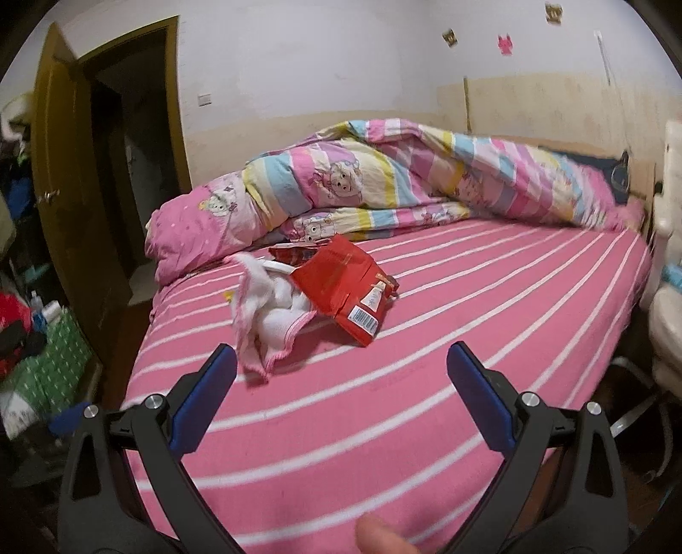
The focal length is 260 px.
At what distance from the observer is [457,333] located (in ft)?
1.082

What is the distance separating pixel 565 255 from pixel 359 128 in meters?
0.680

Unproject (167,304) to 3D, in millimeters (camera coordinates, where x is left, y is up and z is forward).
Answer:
(390, -68, 493)

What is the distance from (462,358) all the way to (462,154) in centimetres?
73.3

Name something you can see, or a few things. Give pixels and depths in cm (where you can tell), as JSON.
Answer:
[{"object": "open wooden door", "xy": [64, 179]}, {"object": "red snack bag", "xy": [345, 294], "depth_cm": 36.2}, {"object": "cartoon-patterned quilt", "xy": [384, 183], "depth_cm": 67.6}]

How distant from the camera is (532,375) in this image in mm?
244

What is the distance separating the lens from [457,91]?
5.447 feet

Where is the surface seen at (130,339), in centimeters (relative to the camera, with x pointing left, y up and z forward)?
(130.9, -40.7, 119.5)

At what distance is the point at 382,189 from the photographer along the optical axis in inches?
26.62

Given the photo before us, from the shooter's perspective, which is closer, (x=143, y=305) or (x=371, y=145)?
(x=371, y=145)

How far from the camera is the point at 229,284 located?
0.529 meters

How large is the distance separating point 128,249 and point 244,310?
3059 mm

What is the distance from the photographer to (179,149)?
1317mm

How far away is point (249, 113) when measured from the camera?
4.707ft

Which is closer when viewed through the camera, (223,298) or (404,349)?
(404,349)

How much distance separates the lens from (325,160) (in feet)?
2.096

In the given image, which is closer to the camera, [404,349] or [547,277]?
[404,349]

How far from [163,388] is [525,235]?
89.3 cm
